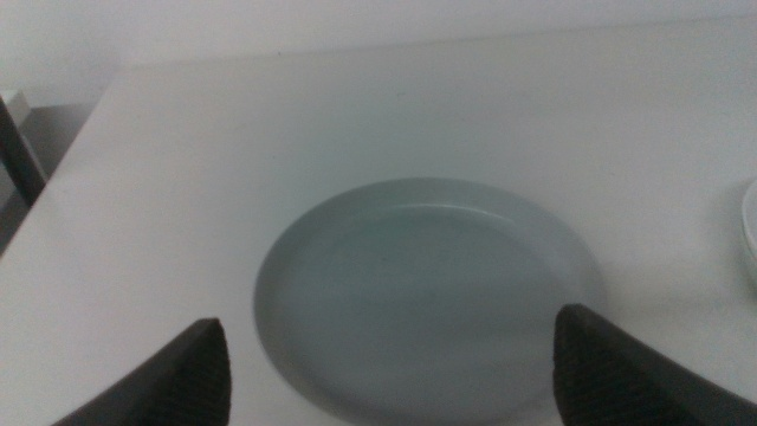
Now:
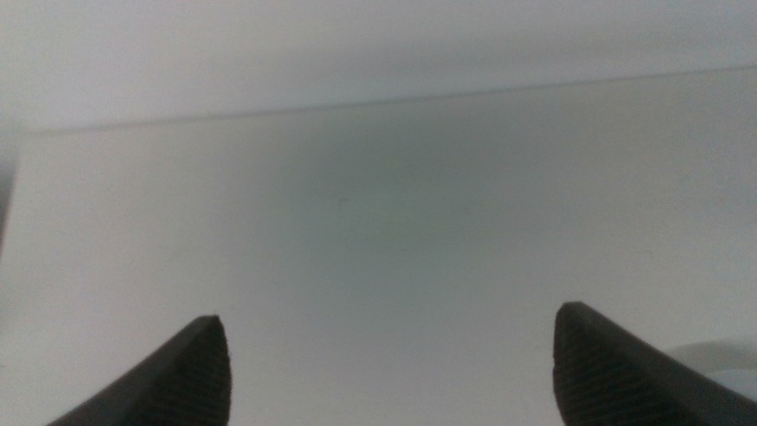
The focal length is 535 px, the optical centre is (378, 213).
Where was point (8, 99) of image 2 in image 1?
[105, 30]
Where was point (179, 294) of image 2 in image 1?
[237, 146]
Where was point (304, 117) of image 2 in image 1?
[360, 52]
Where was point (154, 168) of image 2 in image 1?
[223, 81]
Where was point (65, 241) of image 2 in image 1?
[138, 120]
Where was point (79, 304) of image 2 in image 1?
[144, 153]
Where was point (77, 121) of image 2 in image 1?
[160, 56]
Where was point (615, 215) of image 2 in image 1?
[681, 92]
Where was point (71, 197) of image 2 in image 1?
[148, 97]
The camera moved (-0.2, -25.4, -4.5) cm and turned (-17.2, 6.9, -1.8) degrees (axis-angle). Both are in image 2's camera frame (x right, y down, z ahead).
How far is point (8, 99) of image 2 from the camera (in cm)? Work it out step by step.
Match in image 1: (105, 30)
Lens distortion: small
Without the rotation = (105, 30) rotated by (17.2, -6.9, 1.8) degrees = (-33, -216)
Shift in y = -216 − 99 = -315 px
Pixels from centre = -216 − 213 = -429 px
Depth = (focal length × move down − pixels from centre × move ahead) / shift = (535 × (-25.4) − (-429) × (-4.5)) / (-315) = (-13589 − 1930.5) / (-315) = -15519.5 / (-315) = 49.3 cm
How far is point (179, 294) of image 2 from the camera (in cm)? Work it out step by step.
Match in image 1: (237, 146)
Lens distortion: small
Without the rotation = (237, 146) rotated by (17.2, -6.9, 1.8) degrees = (153, -43)
Shift in y = -43 − 294 = -337 px
Pixels from centre = -43 − 213 = -256 px
Depth = (focal length × move down − pixels from centre × move ahead) / shift = (535 × (-25.4) − (-256) × (-4.5)) / (-337) = (-13589 − 1152) / (-337) = -14741 / (-337) = 43.7 cm
